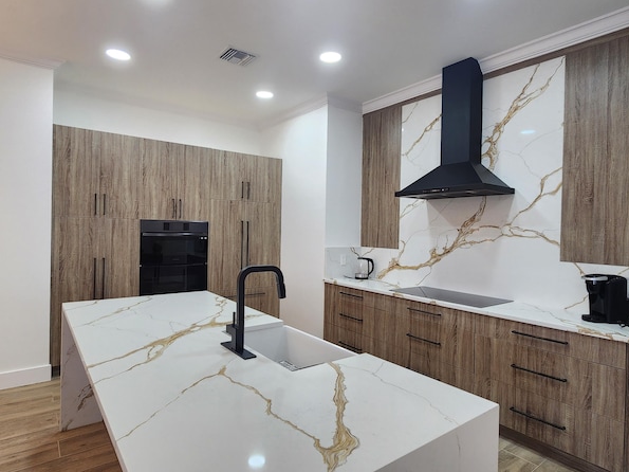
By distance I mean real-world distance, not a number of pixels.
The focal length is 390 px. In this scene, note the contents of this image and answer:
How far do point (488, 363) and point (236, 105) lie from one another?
11.5 feet

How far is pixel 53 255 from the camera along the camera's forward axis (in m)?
3.34

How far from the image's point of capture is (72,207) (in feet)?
11.1

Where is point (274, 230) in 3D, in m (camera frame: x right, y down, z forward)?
(-0.47, -0.07, 4.53)

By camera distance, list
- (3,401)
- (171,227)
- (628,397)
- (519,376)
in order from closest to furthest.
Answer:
(628,397)
(519,376)
(3,401)
(171,227)

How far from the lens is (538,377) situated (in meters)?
2.27

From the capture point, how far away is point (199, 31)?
105 inches

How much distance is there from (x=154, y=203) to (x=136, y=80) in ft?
3.78

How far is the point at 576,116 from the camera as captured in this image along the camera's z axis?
2525mm

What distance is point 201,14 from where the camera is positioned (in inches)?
96.2

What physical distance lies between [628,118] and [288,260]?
326cm

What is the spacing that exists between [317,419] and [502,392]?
6.39 feet

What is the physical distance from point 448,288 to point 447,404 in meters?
2.36

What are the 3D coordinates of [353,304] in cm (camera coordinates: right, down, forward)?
(37, 64, 360)

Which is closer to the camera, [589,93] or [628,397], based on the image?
[628,397]

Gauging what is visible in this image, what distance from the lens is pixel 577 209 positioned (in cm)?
251

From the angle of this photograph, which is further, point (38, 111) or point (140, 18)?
point (38, 111)

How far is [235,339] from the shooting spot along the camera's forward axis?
1.57 m

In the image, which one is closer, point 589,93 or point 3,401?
point 589,93

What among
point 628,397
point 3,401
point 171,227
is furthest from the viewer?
point 171,227

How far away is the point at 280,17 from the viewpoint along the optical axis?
2.46m

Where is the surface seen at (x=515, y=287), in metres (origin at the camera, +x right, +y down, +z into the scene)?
(1.50, 0.38, 2.86)

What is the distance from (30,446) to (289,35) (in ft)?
10.2
